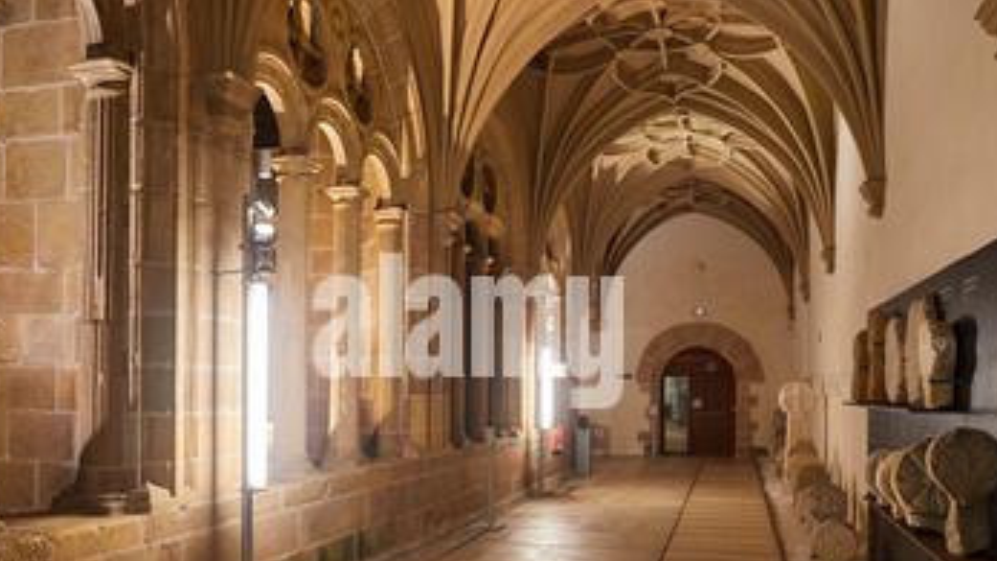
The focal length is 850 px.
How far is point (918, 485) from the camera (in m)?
3.492
